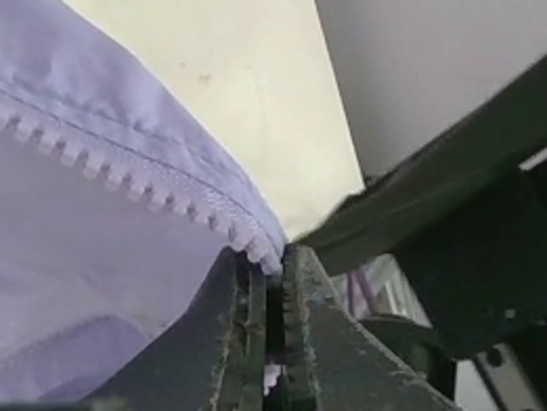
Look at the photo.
Give me the range from the camera to the surface at column 40, row 198. (Unit: millimetres)
180
Give me the range from the camera to the surface at column 359, row 214. (Unit: millimetres)
204
Give me the range from the camera to the surface at column 495, row 202. (Unit: millimetres)
229
Give me the range from the camera to the surface at column 15, row 93. (Unit: millimetres)
141
Give me the range from the camera to the surface at column 78, row 214. (Unit: millimetres)
180
Give me the range from the camera to the surface at column 531, row 217. (Unit: millimetres)
225
What is the distance between the camera and the surface at column 489, row 137? (Unit: millimetres)
209
how far apart the surface at column 78, row 214 and the surface at column 489, row 137
(Unit: millimetres)
104
